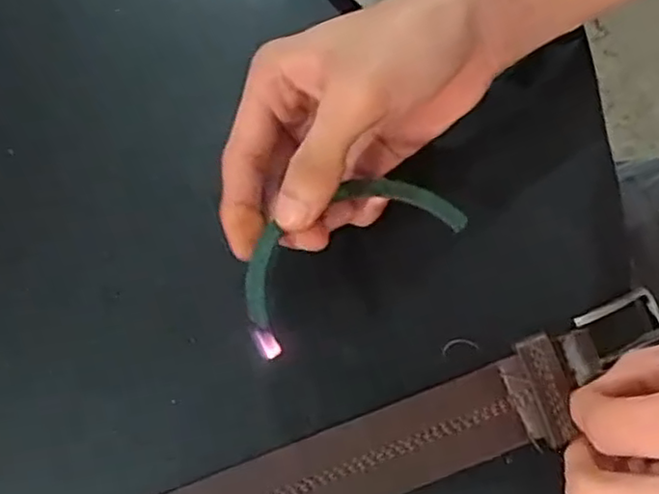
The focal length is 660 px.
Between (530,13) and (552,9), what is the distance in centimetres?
1.5

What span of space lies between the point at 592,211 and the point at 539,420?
0.394 feet

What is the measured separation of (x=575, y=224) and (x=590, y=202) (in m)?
0.013

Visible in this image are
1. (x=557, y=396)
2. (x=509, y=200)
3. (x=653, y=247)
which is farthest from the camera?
(x=653, y=247)

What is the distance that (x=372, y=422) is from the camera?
265 mm

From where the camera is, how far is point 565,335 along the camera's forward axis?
0.264 m

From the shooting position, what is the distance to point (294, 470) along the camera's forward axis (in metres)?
0.261

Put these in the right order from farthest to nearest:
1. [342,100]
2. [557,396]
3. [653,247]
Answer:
[653,247] → [557,396] → [342,100]

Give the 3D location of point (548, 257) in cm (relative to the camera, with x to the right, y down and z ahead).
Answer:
(11.2, 0.5, 33.8)

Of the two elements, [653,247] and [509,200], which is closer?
[509,200]

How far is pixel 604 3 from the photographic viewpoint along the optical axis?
0.297m

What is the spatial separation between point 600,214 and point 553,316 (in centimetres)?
5.8

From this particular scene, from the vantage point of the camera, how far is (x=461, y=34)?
0.807 feet

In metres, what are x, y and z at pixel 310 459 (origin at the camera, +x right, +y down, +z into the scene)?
(-0.008, 0.084, 0.262)

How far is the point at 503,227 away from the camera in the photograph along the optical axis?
0.335 m

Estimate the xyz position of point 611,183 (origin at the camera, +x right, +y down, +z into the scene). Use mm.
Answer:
(138, -31, 323)

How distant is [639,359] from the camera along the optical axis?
0.239 metres

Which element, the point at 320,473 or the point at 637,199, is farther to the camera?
the point at 637,199

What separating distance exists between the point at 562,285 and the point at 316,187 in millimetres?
164

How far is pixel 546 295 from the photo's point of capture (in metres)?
0.343

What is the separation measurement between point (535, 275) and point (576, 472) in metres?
0.141

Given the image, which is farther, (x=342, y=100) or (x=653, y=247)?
(x=653, y=247)

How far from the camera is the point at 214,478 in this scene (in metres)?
0.263
